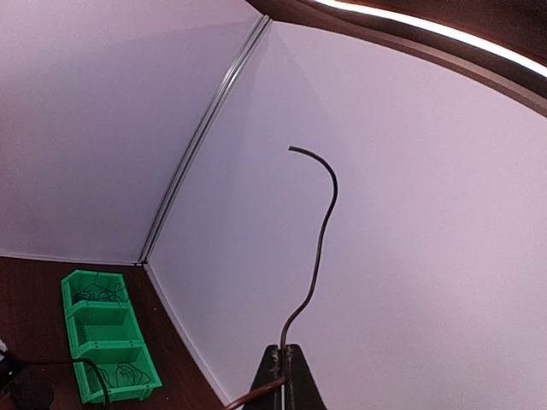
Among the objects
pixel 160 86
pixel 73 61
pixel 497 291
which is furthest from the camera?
pixel 160 86

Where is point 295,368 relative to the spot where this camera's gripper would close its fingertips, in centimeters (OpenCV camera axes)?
(0.3, -0.7, -1.8)

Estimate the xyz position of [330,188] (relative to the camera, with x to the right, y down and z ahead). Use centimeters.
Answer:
(10.8, -3.0, 59.0)

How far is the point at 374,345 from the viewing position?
47.6cm

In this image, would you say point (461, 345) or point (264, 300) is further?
point (264, 300)

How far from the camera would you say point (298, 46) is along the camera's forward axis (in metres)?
0.705

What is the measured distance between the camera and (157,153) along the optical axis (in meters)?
0.828

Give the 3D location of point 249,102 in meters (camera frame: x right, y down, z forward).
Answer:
(-0.081, -0.283, 0.784)

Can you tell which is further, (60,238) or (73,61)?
(60,238)

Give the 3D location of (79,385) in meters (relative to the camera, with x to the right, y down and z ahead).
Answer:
(-0.420, 0.386, 0.427)

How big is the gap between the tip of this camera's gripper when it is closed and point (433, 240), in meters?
0.445

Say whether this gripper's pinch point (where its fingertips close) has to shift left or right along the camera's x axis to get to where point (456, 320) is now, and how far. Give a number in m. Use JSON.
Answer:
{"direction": "right", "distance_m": 0.299}

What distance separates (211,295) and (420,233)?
1.834 ft

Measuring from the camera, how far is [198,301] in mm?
789

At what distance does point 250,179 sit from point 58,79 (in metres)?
0.562

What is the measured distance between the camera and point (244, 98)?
2.625ft

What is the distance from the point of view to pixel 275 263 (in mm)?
644

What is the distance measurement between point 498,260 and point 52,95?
0.991 metres

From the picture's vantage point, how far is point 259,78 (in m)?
0.775

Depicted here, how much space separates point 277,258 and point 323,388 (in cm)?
30.8

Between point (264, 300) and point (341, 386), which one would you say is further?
point (264, 300)

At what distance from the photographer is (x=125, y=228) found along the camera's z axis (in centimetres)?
89.2

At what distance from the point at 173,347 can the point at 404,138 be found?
78.7 centimetres

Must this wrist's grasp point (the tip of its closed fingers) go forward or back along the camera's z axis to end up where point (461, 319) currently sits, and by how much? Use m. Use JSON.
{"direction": "forward", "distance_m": 0.299}

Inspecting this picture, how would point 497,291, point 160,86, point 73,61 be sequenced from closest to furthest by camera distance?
1. point 497,291
2. point 73,61
3. point 160,86

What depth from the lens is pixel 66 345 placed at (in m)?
0.508

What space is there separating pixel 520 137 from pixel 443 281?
0.940ft
